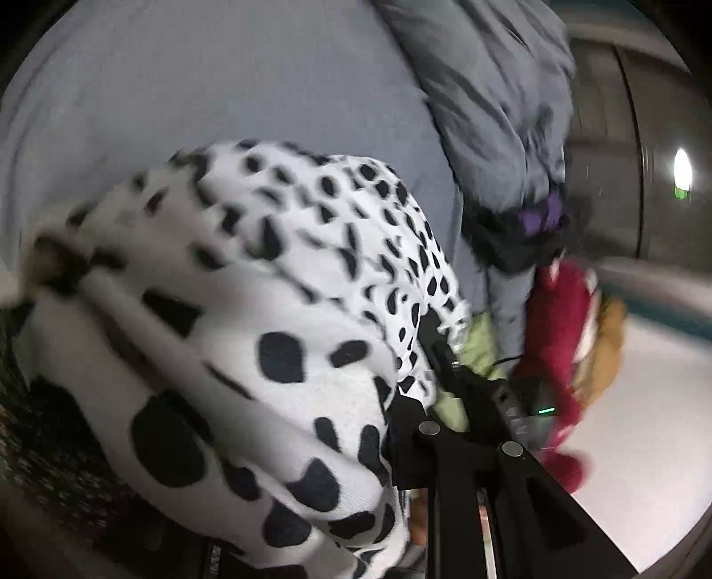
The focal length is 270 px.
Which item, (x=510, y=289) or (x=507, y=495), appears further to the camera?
(x=510, y=289)

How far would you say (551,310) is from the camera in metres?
0.51

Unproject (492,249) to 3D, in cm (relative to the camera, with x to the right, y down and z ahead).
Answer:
(22.4, -8.6, 39.6)

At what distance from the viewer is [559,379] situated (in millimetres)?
502

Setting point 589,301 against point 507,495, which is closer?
point 507,495

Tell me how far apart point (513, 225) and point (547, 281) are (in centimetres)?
23.0

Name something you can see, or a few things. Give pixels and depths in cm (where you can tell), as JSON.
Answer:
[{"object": "red plush toy", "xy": [561, 338], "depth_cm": 50.2}, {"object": "dark glass window", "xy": [645, 178]}]

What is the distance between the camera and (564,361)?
19.74 inches

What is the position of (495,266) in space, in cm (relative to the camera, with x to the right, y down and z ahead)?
(24.9, -6.4, 43.2)

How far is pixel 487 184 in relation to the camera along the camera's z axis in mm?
352

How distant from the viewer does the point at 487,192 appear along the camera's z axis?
0.36 metres

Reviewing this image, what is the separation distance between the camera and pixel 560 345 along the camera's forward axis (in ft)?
1.65

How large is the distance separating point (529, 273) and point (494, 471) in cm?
57.7

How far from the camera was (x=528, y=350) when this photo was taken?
22.22 inches

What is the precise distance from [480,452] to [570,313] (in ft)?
2.04

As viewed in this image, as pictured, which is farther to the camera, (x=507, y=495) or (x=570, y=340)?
(x=570, y=340)

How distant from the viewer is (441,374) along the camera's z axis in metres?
0.15

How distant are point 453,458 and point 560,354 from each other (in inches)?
25.06
